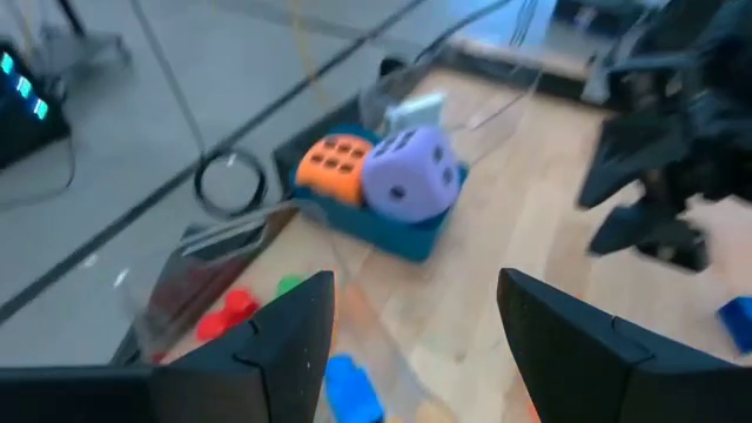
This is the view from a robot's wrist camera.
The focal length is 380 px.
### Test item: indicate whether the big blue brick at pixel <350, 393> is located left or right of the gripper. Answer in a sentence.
To line up with the big blue brick at pixel <350, 393>, the gripper must shift left.

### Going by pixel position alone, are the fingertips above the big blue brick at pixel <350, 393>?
Yes.

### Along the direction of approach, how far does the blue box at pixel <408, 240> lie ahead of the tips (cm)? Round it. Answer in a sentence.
The forward distance from the fingertips along the gripper's pointing direction to the blue box at pixel <408, 240> is 27 cm.

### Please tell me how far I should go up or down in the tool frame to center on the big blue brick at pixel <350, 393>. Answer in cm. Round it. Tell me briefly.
Move 16 cm down.

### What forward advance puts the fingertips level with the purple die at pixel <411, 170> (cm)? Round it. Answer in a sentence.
In the pointing direction, the distance still to close between the jaws and the purple die at pixel <411, 170> is 26 cm.

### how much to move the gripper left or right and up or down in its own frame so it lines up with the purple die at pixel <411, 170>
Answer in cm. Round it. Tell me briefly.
Move 2 cm right and 3 cm down.

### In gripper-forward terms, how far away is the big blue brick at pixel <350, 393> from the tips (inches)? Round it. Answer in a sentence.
Measured along the approach axis, the fingertips are short of the big blue brick at pixel <350, 393> by 5 in.

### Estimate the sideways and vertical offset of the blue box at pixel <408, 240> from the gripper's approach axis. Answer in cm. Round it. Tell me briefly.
Shift 2 cm right and 11 cm down.

